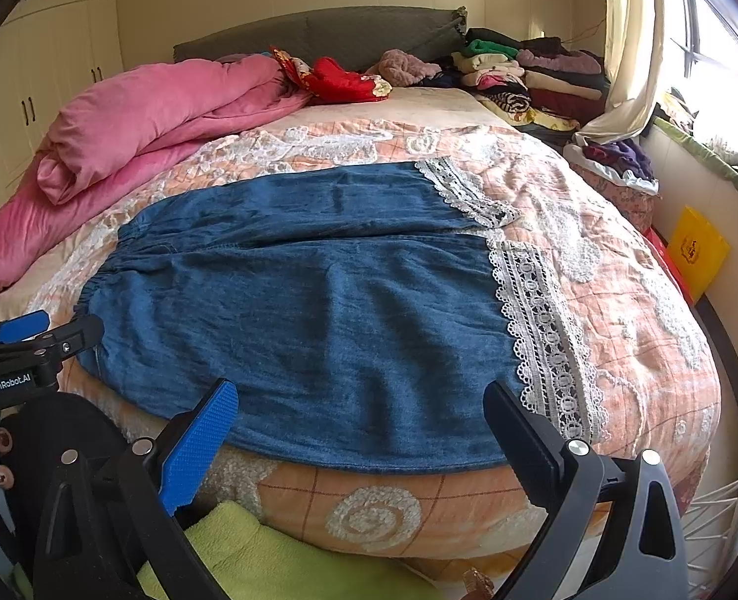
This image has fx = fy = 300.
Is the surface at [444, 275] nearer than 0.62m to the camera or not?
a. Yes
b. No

a

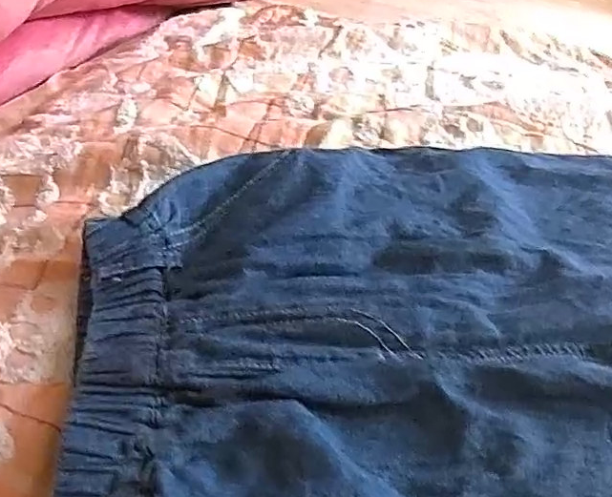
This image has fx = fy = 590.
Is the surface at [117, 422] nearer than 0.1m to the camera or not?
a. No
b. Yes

a

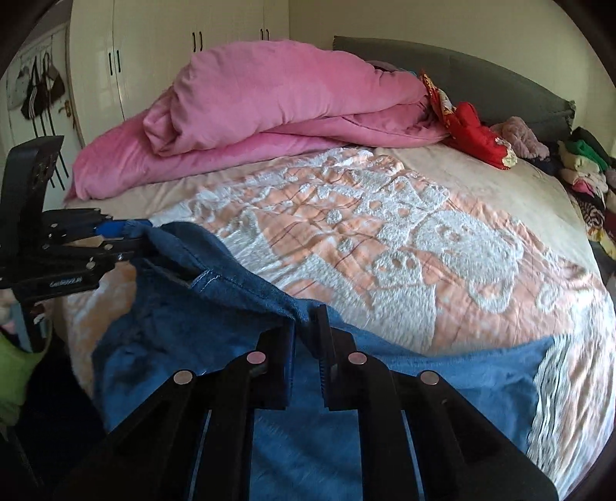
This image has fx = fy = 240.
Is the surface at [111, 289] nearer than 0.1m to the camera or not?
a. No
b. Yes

a

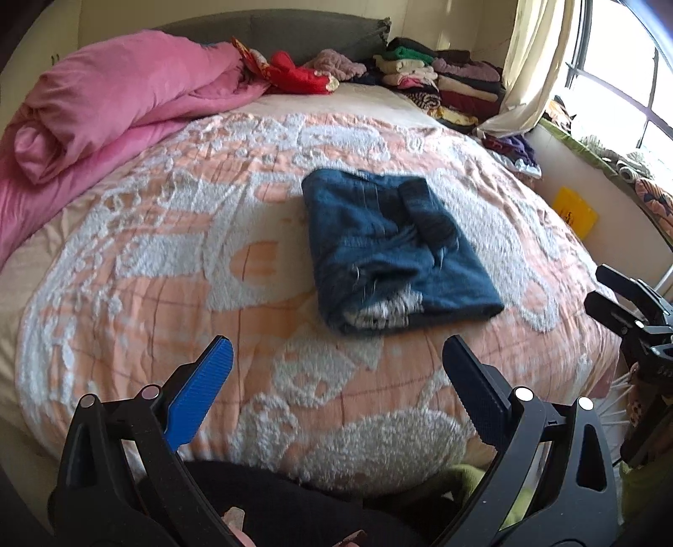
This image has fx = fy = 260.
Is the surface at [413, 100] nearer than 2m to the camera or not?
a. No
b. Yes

b

